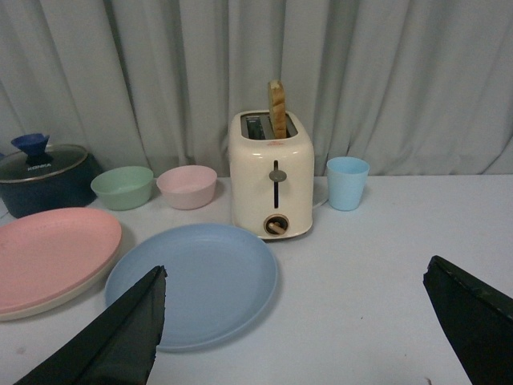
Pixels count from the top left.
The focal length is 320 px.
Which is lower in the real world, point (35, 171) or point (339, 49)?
point (35, 171)
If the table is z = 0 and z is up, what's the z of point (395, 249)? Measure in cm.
0.0
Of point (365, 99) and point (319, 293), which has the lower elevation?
point (319, 293)
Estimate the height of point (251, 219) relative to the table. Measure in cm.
4.9
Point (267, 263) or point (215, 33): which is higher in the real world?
point (215, 33)
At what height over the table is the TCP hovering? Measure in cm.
26.6
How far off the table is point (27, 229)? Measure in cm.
1.7
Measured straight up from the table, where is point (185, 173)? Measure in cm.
3.3
